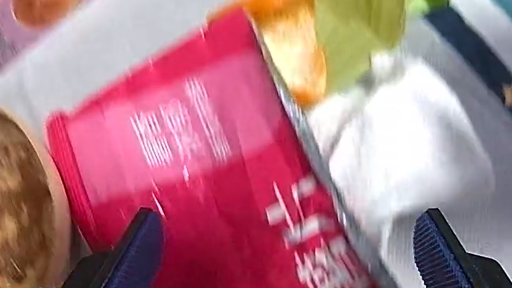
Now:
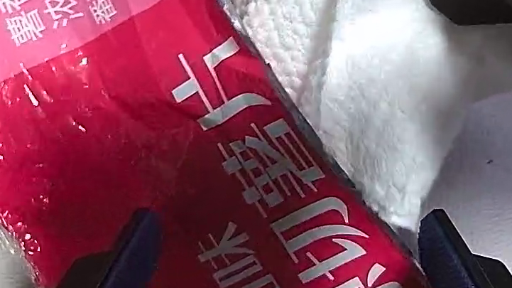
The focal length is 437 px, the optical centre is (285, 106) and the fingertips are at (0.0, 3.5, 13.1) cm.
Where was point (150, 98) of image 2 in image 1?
[249, 217]
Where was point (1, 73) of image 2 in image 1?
[134, 183]
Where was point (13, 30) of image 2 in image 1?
[146, 152]
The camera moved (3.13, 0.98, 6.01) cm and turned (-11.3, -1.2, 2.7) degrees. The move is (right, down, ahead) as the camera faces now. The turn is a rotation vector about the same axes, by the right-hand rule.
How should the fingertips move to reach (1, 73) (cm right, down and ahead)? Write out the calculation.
In image 1: (134, 183)
Lens distortion: too large to triangulate
Depth ≈ 11.1 cm
Right of the camera ≈ -8.5 cm
Down from the camera ≈ -1.0 cm
From the fingertips = (right, down, depth) - fingertips = (-8.5, -1.0, 11.1) - (0.0, 3.5, 13.1) = (-8.5, -4.5, -2.0) cm
Is that point where the fingertips would close? no
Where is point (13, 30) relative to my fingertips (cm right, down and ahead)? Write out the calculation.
In image 1: (146, 152)
Lens distortion: too large to triangulate
Depth ≈ 11.2 cm
Right of the camera ≈ -8.2 cm
Down from the camera ≈ -2.3 cm
From the fingertips = (right, down, depth) - fingertips = (-8.2, -2.3, 11.2) - (0.0, 3.5, 13.1) = (-8.2, -5.8, -1.9) cm
Is that point where the fingertips would close? no
